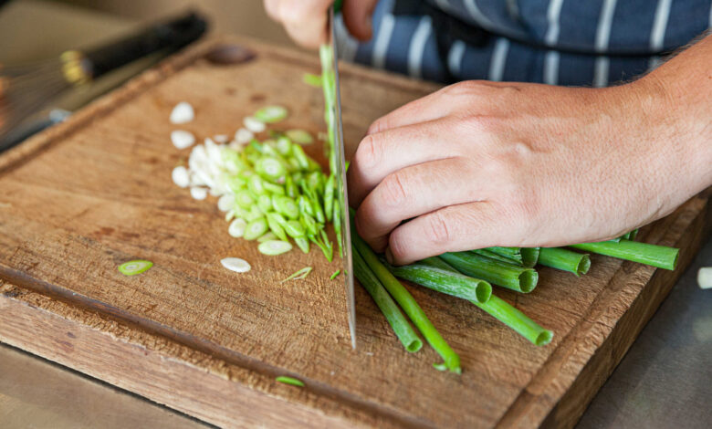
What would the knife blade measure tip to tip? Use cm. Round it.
About 19 cm
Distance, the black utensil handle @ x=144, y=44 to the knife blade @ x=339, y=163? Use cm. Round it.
About 34 cm
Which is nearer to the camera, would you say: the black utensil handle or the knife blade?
The knife blade
